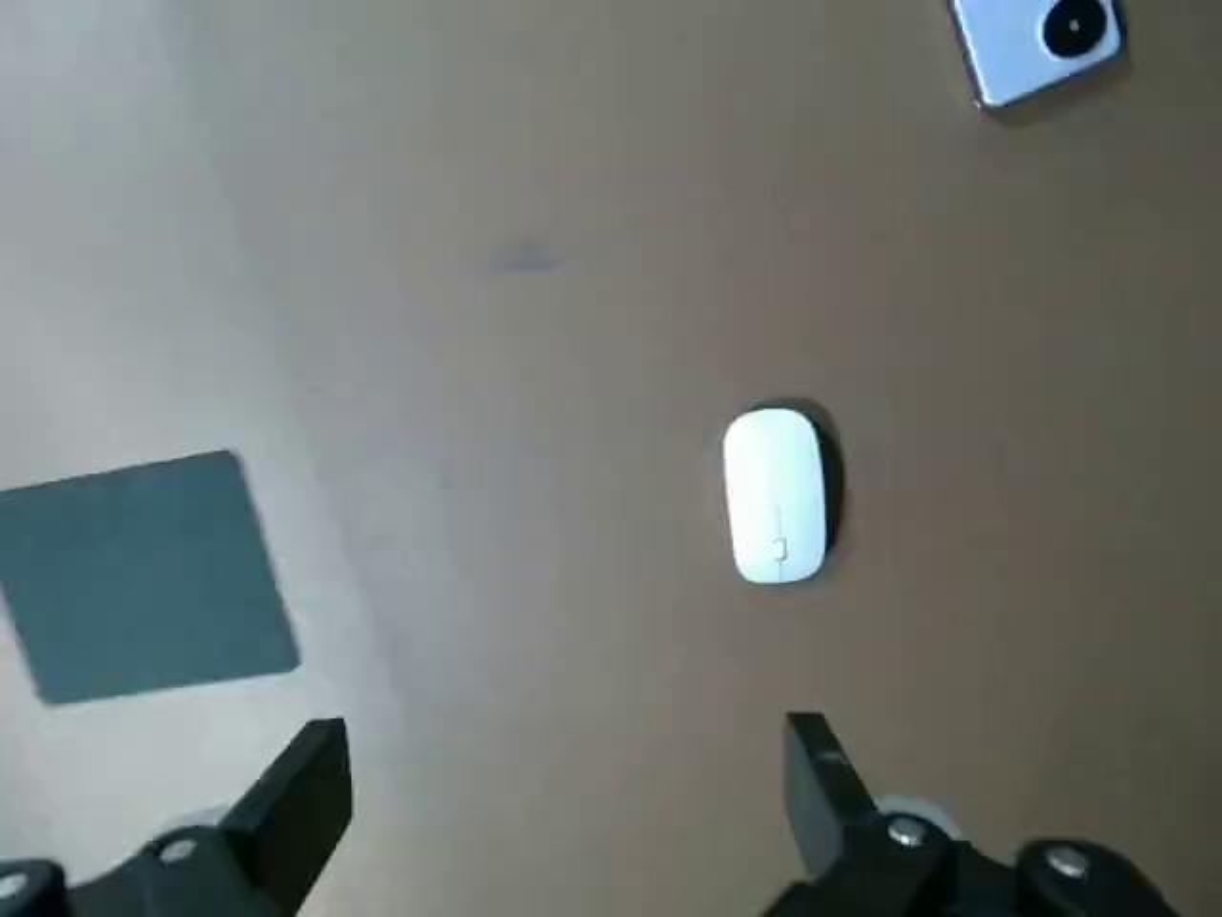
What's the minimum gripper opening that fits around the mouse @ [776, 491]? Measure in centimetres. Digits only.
6.0
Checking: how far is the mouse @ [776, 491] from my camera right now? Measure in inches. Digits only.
17.8
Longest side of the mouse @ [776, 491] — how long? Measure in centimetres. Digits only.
11.4
